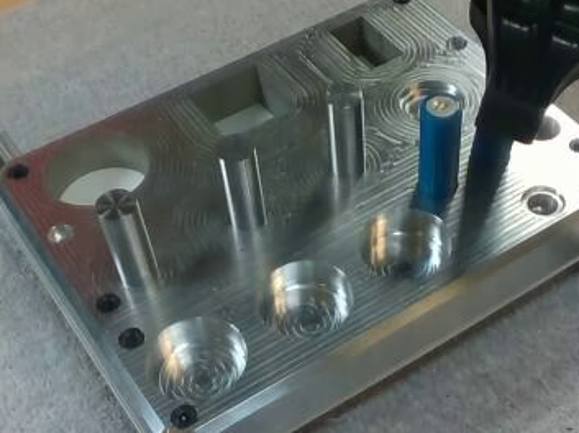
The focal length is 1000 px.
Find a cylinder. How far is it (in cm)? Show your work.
Location: (125, 232)
Edges: (109, 246), (147, 233)
Apparent size = sqrt((147 - 109)^2 + (246 - 233)^2) = 40 px
Physical size: about 1.6 cm
Distance = focal length * physical size / apparent size = 1000 * 1.6 / 40 = 40.0 cm
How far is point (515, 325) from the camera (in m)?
0.46
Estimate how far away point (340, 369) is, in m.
0.40
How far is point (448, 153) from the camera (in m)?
0.42
